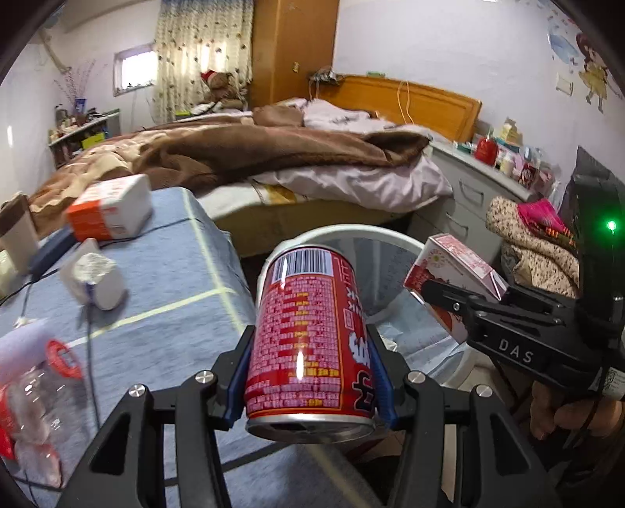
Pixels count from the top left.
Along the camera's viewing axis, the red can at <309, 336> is 8.0 centimeters out.
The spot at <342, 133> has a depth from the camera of 74.6 centimeters.
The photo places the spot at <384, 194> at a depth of 68.8 centimeters.
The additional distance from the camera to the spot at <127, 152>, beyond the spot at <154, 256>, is 42.3 centimeters.
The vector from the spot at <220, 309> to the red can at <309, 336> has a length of 15.4 centimeters.
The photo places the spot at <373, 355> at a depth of 8.7 centimeters.
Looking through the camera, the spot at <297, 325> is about 8.4 centimeters away.
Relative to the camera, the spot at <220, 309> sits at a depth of 21.0 centimeters.
